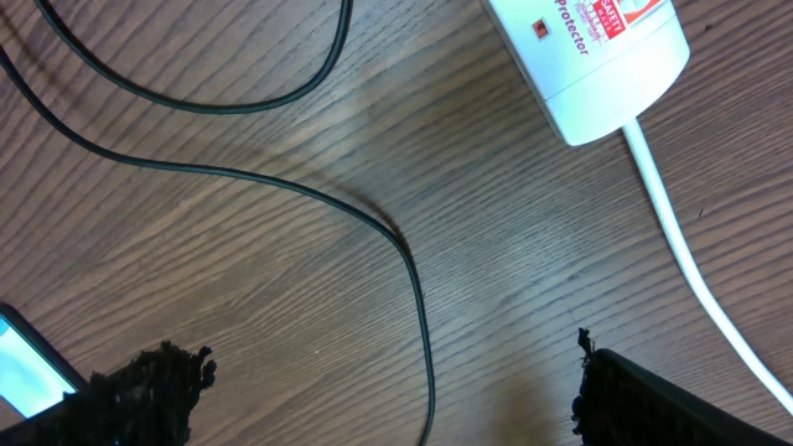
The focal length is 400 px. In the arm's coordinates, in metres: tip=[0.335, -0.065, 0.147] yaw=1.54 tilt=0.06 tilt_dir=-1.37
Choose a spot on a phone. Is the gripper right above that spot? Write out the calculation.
Phone: pixel (40, 377)
Spot straight below the gripper: (409, 167)
Error right in the image ≈ -0.296 m
Error up in the image ≈ -0.181 m
Image right, in the arm's axes = (cos(yaw), sin(yaw)) = (cos(1.54), sin(1.54)) = (0.031, 1.000)
Image up, in the arm's axes = (-sin(yaw), cos(yaw)) = (-1.000, 0.031)
Move = error right × image right + error up × image up = -0.296 × (0.031, 1.000) + (-0.181) × (-1.000, 0.031) = (0.172, -0.302) m
Target = tip + move = (0.335, -0.065) + (0.172, -0.302) = (0.507, -0.367) m
Length of the move = √(0.172² + (-0.302)²) = 0.348 m
Lined up (within 0.02 m)? 0.348 ≥ 0.02, so no
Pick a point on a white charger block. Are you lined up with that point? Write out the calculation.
White charger block: pixel (601, 51)
Spot straight below the gripper: (409, 167)
Error right in the image ≈ 0.085 m
Error up in the image ≈ 0.065 m
Image right, in the arm's axes = (cos(yaw), sin(yaw)) = (cos(1.54), sin(1.54)) = (0.031, 1.000)
Image up, in the arm's axes = (-sin(yaw), cos(yaw)) = (-1.000, 0.031)
Move = error right × image right + error up × image up = 0.085 × (0.031, 1.000) + 0.065 × (-1.000, 0.031) = (-0.062, 0.087) m
Target = tip + move = (0.335, -0.065) + (-0.062, 0.087) = (0.273, 0.022) m
Length of the move = √((-0.062)² + 0.087²) = 0.107 m
Lined up (within 0.02 m)? 0.107 ≥ 0.02, so no
